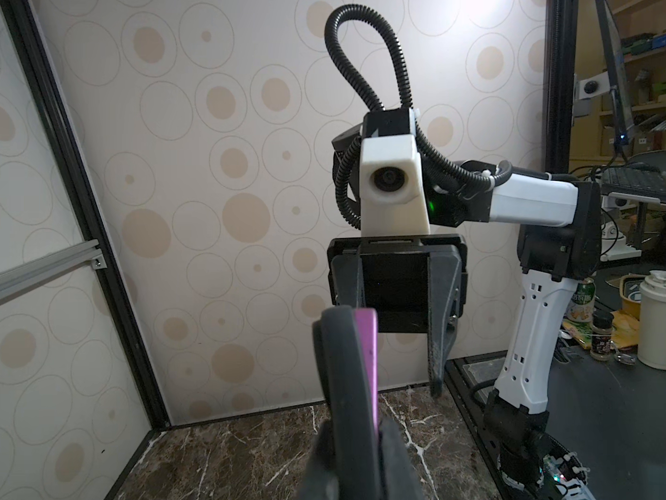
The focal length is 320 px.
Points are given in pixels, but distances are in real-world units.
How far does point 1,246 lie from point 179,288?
29.6cm

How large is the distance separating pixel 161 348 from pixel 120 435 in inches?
7.18

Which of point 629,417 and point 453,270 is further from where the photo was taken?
point 629,417

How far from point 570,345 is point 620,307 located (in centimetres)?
40.1

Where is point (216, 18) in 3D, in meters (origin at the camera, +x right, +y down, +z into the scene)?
(-0.220, -0.415, 0.634)

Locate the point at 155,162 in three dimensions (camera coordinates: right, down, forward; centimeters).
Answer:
(-36.9, -17.2, 70.4)

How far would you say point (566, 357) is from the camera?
0.746 meters

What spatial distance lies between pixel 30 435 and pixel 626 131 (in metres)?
1.081

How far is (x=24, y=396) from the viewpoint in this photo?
1.825 feet

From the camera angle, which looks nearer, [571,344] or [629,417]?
[629,417]

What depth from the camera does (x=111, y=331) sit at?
753mm

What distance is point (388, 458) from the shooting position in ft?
0.241

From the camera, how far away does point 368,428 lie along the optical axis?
77 millimetres

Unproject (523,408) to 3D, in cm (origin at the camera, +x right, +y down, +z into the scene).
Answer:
(28.4, 21.9, 45.2)

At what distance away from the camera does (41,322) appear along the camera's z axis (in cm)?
60.2

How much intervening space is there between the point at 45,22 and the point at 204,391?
2.602 feet

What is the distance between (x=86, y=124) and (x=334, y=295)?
72.8cm

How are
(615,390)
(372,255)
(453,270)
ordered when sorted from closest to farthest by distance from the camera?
(453,270)
(372,255)
(615,390)

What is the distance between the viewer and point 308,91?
66.4 cm

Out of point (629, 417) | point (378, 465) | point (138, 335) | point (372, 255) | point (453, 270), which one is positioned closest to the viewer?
point (378, 465)

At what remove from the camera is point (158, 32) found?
2.110ft

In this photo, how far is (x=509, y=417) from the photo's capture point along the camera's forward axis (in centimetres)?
46.4
